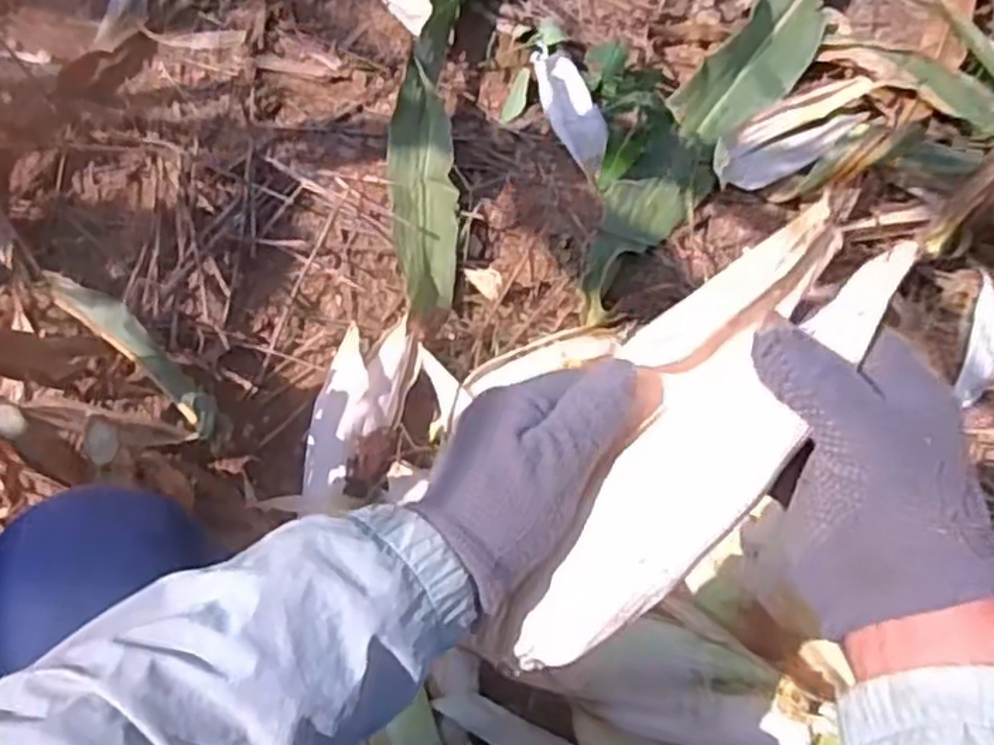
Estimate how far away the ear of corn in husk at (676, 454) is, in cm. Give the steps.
Endpoints: (826, 202), (496, 663)
Actual size ≈ 22.9 cm
Apparent size = √((826 − 496)² + (663 − 202)²) = 567 px
Focal length ≈ 830 px
Distance = focal length × actual size / apparent size = 830 × 22.9 / 567 = 33.5 cm
